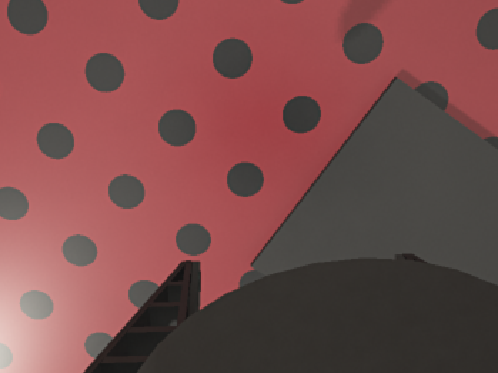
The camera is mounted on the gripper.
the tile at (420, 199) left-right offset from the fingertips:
Right by 5.6 centimetres.
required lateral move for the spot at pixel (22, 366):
Left.
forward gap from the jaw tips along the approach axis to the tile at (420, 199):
5.4 centimetres.
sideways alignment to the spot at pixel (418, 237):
Right by 5.7 centimetres.
